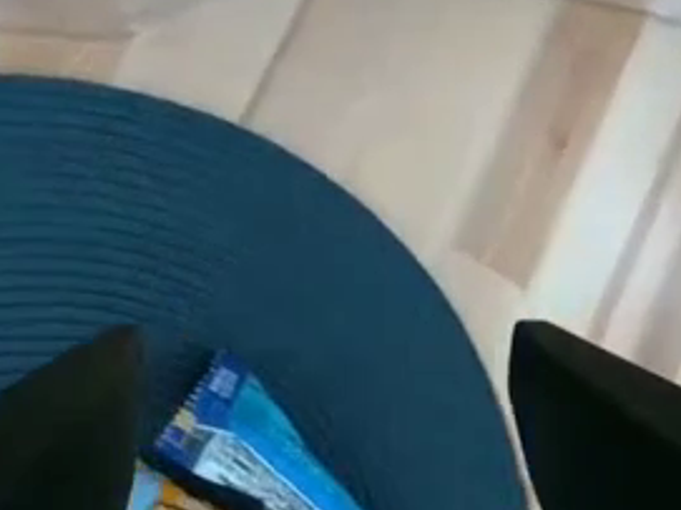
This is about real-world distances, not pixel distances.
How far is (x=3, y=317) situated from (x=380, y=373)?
131mm

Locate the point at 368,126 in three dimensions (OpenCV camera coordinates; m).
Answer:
(0.009, -0.046, 0.291)

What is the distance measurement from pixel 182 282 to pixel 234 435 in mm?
52

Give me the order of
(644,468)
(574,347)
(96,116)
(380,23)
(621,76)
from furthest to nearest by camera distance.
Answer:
(621,76), (380,23), (96,116), (574,347), (644,468)

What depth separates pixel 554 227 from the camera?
0.33 metres

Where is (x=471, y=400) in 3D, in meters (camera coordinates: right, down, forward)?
(0.048, 0.054, 0.314)

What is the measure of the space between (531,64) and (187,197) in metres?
0.15

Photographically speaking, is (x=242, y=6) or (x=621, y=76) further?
(x=621, y=76)

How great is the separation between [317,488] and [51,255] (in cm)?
11.1

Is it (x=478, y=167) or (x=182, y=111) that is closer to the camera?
(x=182, y=111)

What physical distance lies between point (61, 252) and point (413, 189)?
0.417ft

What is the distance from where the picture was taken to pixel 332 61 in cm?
28.4

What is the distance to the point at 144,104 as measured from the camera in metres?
0.25

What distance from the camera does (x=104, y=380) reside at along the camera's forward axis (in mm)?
86

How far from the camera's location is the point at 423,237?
30.2 centimetres

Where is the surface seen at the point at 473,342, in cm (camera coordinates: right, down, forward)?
(4.9, 3.3, 31.3)

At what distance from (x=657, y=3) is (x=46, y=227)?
0.26m

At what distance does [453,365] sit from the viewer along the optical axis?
31.0 centimetres

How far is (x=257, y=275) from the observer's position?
27.3cm

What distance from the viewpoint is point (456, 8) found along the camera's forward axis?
30.5 centimetres

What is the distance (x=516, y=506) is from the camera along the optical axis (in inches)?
12.78

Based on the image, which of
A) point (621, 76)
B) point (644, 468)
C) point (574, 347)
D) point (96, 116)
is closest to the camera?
point (644, 468)

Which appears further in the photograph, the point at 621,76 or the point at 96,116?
the point at 621,76
